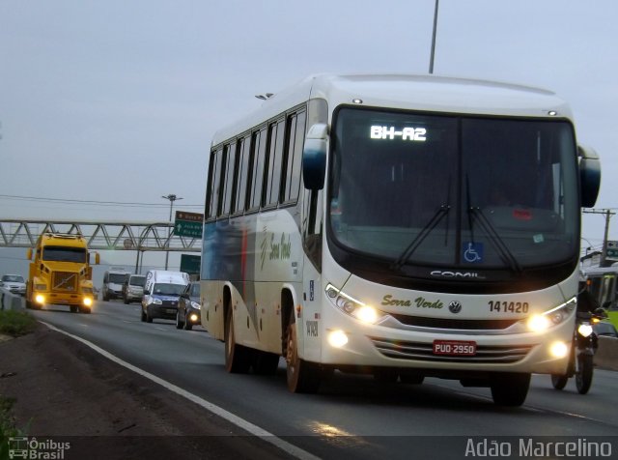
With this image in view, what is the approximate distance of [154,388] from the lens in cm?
1459

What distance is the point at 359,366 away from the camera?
1387cm

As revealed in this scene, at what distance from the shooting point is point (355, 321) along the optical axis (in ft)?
44.2

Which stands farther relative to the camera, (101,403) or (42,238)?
(42,238)

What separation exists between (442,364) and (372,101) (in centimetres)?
283

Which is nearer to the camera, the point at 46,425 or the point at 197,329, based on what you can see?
the point at 46,425

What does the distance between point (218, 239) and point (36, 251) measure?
3859 centimetres

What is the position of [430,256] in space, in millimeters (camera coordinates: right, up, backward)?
(1206, -264, -13469)

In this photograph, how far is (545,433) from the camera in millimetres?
12078

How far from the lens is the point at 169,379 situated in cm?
1698

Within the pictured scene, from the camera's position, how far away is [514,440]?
11297 mm

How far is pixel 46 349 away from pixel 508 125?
508 inches

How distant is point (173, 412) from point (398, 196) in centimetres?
326

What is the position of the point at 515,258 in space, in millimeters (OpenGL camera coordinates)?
(2060, -285, -13523)

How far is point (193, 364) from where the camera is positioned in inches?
838

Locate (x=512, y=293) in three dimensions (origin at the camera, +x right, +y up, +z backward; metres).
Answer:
(2.03, -0.63, -13.48)

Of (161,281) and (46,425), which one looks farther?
(161,281)

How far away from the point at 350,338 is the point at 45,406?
4.27 meters

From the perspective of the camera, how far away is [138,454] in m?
9.97

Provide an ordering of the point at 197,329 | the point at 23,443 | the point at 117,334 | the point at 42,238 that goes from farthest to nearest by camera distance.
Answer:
the point at 42,238 → the point at 197,329 → the point at 117,334 → the point at 23,443

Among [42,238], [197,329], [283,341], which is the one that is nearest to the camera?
[283,341]

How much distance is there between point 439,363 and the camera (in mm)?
13391

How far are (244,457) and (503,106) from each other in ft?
20.2
